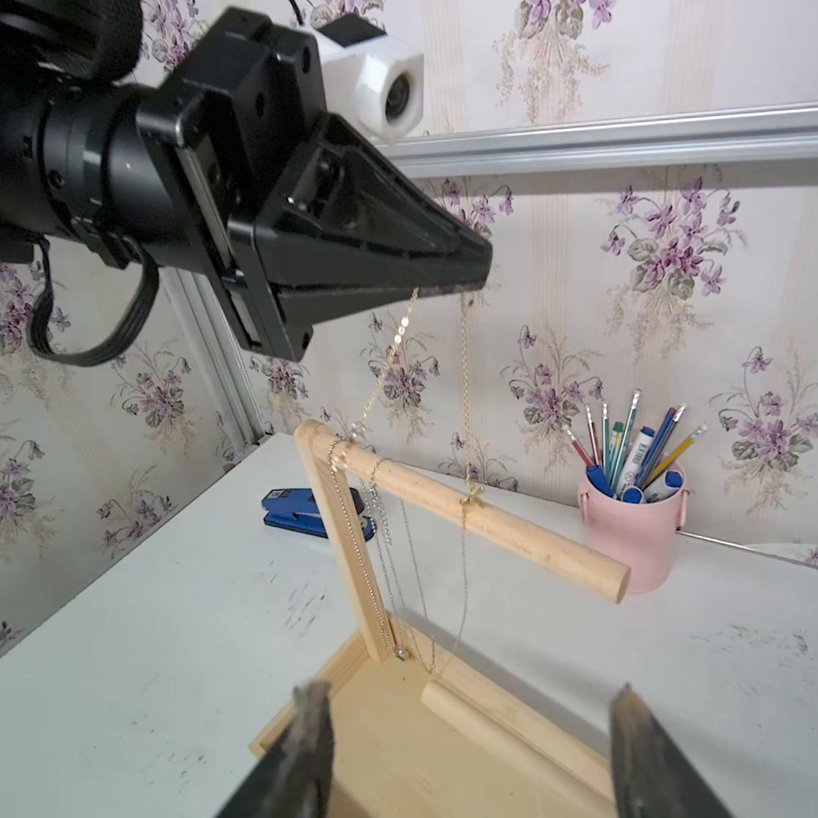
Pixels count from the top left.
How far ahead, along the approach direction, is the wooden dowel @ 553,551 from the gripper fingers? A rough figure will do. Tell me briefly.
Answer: Approximately 13cm.
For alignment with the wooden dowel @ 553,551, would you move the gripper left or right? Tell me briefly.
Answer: Right!
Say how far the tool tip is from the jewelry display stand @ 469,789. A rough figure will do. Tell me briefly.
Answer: 35cm, roughly.
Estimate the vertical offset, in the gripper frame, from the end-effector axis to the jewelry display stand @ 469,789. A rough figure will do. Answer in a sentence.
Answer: Go 31cm down.
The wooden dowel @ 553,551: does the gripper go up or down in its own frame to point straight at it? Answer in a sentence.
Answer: Move down.
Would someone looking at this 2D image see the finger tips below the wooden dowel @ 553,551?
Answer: Yes.
